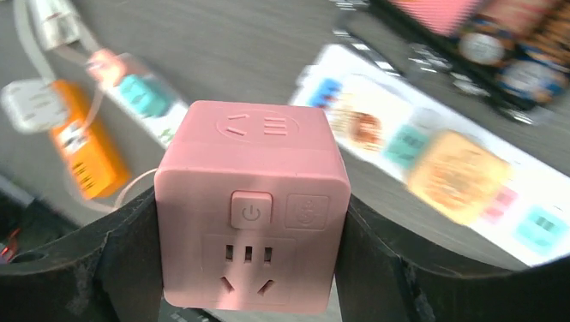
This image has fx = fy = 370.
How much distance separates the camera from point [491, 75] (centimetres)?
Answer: 32.9 centimetres.
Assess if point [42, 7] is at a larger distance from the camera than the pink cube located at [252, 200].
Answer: Yes.
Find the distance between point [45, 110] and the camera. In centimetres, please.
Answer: 42.1 centimetres.
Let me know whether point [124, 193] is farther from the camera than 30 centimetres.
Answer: Yes.
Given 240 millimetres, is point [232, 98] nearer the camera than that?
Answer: No.
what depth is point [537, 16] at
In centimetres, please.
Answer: 31.5 centimetres.
